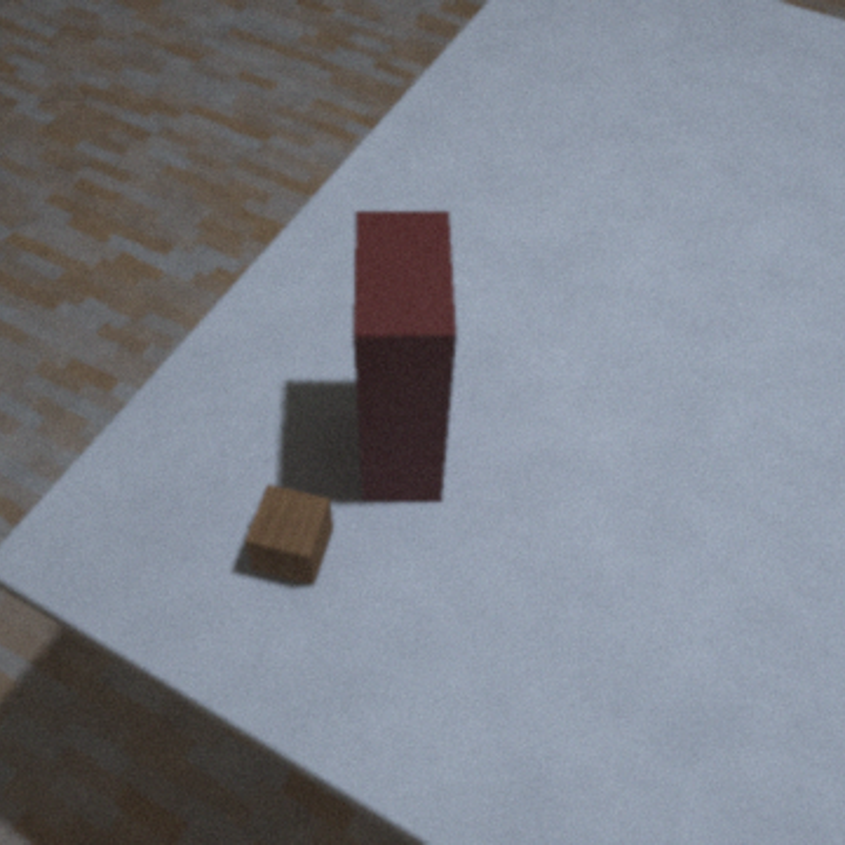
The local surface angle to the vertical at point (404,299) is 90 deg.
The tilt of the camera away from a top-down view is 34 deg.
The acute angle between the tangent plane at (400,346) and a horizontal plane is 88 deg.
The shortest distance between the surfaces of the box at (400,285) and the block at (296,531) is 1.4 in.
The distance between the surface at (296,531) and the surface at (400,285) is 8.3 in.
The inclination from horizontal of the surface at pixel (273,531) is 0 deg.
